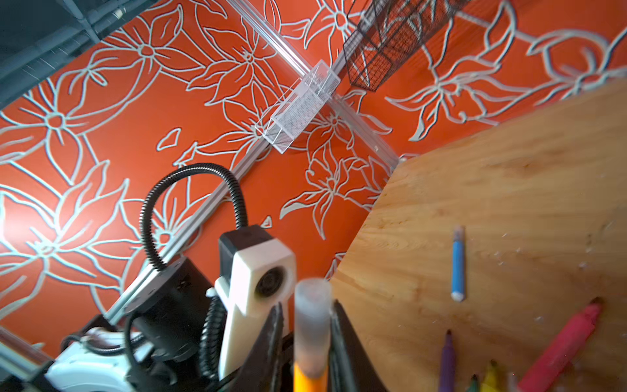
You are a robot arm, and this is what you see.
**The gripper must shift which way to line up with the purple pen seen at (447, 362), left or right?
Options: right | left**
right

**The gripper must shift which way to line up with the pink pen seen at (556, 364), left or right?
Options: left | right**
right

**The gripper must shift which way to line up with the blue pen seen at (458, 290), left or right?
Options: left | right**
right

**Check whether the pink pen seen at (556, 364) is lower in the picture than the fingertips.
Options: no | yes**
yes

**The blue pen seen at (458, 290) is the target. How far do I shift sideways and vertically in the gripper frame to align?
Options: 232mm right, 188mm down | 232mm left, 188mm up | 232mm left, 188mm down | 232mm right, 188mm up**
232mm right, 188mm down

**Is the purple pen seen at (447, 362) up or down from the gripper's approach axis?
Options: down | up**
down

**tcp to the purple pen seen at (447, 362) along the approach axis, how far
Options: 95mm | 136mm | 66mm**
95mm

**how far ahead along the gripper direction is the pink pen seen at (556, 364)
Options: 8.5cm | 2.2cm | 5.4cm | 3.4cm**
5.4cm

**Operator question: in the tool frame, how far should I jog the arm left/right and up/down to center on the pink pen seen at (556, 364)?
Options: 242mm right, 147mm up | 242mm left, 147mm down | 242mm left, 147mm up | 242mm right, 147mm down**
242mm right, 147mm down

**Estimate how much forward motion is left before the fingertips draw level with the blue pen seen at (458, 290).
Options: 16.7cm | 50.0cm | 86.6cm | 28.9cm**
16.7cm

